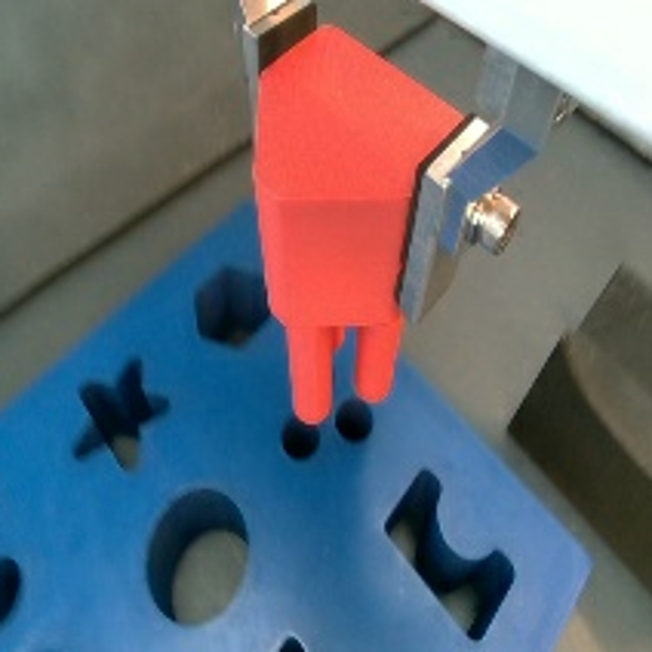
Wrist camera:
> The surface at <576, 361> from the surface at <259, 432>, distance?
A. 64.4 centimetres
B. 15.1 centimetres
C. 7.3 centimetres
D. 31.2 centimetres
B
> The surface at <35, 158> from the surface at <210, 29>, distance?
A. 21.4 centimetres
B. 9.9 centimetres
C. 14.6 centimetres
C
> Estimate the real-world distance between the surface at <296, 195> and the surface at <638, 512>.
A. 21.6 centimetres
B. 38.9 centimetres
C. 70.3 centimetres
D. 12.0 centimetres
A
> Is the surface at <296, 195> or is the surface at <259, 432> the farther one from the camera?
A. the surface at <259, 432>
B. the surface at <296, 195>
A
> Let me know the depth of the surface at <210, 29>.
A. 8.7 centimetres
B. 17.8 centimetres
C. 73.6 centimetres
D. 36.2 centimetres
D
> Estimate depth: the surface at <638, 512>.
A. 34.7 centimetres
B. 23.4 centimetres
B
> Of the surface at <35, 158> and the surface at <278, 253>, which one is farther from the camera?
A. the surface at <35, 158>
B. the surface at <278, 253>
A
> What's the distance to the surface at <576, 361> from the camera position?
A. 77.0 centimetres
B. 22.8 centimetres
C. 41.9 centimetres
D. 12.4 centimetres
B
